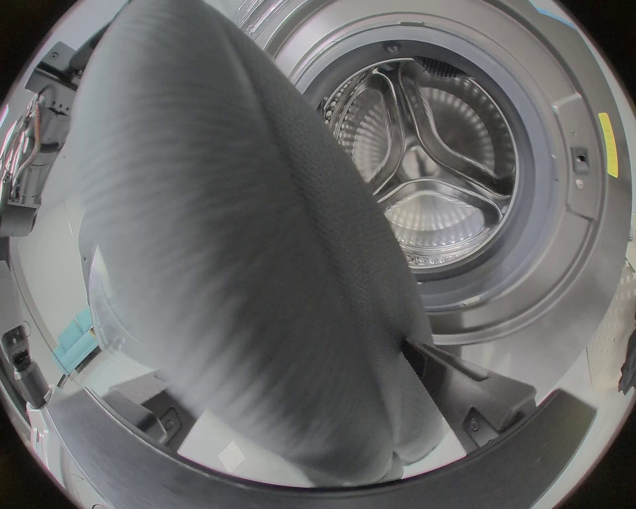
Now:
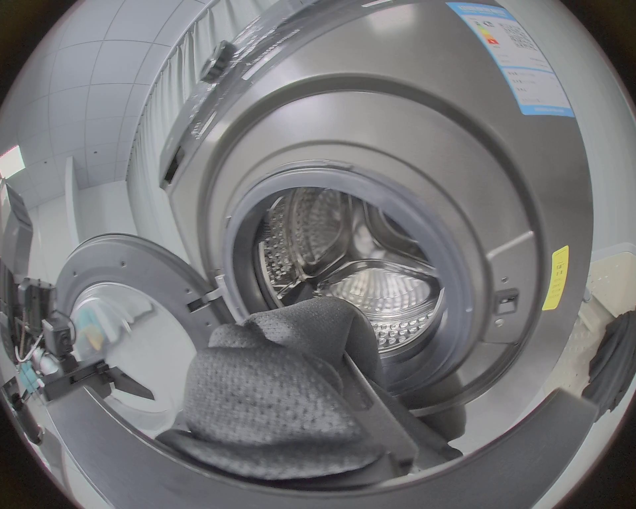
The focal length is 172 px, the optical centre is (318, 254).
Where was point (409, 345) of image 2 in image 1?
[483, 246]
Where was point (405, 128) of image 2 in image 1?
out of view
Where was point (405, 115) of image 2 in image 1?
out of view
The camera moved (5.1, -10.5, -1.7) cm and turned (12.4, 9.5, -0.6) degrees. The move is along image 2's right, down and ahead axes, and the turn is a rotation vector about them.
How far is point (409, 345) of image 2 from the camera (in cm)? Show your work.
Same point in image 1: (483, 246)
Lens distortion: too large to triangulate
Estimated depth ≈ 22.4 cm
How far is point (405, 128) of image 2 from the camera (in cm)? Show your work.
Same point in image 1: out of view, so can't triangulate
Estimated depth ≈ 9.4 cm
